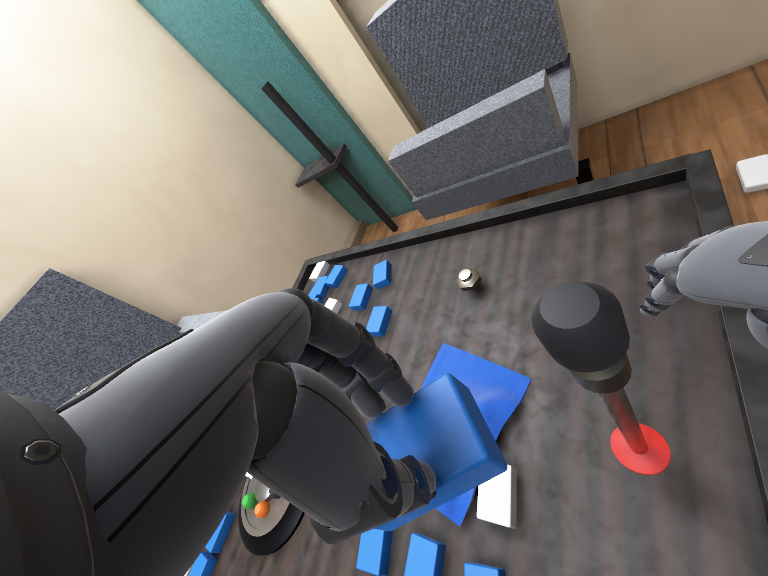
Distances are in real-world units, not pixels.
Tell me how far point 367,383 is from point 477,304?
563mm

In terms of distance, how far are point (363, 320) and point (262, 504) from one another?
49.3 cm

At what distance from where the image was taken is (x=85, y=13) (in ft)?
4.81

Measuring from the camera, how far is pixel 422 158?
126.5 cm

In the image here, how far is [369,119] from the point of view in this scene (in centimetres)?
191.6

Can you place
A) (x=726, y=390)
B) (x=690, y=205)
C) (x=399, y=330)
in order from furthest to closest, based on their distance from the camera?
(x=399, y=330), (x=690, y=205), (x=726, y=390)

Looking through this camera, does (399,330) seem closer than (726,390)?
No

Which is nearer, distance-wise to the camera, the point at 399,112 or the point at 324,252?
the point at 399,112

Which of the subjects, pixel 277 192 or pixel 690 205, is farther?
pixel 277 192

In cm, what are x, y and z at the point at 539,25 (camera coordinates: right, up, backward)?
(57.8, 97.5, -118.6)

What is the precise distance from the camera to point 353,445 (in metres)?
0.09

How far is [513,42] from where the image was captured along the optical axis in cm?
125.2

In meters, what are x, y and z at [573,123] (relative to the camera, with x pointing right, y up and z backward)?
(0.699, 0.607, -1.178)

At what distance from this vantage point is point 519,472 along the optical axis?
1.617ft

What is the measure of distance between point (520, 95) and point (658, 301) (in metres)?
0.95

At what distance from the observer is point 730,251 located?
21.0 cm

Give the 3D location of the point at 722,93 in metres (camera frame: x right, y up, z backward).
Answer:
(1.483, 0.852, -1.398)

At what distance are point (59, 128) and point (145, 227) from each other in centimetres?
48.4

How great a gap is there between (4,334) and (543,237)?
68.26 inches

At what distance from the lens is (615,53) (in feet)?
4.85

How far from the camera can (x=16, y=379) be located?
111.6 centimetres

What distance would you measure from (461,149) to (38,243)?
5.585 feet

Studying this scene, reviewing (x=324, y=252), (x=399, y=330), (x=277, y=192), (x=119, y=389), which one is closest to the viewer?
(x=119, y=389)
